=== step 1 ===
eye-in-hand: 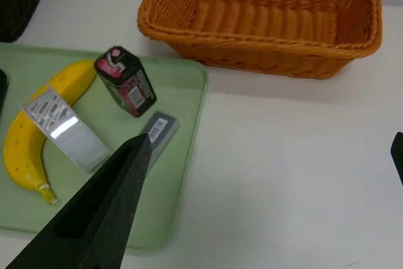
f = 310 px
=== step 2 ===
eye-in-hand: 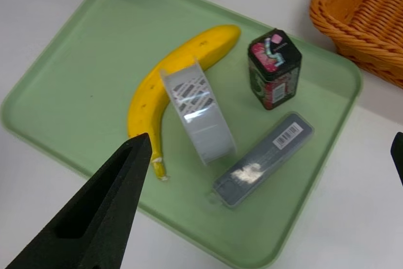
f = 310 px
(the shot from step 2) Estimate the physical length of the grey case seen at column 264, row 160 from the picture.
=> 12.6 centimetres.
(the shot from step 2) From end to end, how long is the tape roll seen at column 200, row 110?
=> 8.8 centimetres.
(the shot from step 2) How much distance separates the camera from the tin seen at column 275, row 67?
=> 29.4 centimetres.
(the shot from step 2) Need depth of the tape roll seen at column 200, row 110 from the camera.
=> 27.1 centimetres.
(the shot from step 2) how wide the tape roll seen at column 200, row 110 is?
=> 3.4 centimetres.
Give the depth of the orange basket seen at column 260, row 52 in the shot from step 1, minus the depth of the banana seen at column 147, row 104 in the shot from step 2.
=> 5.2 centimetres.
